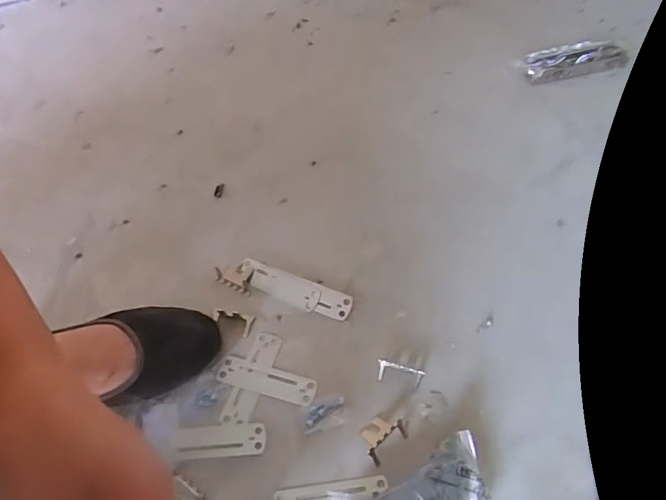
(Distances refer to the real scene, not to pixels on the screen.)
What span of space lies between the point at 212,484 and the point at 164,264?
246 millimetres

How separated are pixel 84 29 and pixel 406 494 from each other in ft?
2.97

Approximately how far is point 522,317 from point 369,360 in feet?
0.55

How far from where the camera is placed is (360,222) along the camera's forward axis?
1.938 feet

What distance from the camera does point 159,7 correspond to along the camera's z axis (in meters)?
0.89

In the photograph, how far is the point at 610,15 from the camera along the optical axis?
839mm

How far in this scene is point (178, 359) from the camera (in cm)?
45.0

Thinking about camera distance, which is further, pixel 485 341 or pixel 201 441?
pixel 485 341

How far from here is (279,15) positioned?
86.3cm

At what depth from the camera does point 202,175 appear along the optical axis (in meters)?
0.64

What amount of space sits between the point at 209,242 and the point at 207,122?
0.659 ft

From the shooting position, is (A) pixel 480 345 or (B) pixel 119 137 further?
(B) pixel 119 137

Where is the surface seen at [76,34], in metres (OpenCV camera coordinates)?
(-0.446, -0.376, 0.870)

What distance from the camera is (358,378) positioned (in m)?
0.47

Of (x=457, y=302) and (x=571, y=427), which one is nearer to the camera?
(x=571, y=427)

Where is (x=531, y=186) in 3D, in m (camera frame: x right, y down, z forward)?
(0.244, -0.078, 0.614)

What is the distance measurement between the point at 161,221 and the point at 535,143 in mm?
485

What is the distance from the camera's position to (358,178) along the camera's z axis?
63.6 cm

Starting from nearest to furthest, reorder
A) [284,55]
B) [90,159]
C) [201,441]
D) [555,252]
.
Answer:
[201,441] → [555,252] → [90,159] → [284,55]

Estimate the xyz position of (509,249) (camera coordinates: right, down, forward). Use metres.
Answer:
(0.198, 0.000, 0.562)

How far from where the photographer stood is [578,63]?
737mm

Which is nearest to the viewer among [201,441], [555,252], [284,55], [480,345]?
[201,441]

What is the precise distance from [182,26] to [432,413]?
741mm
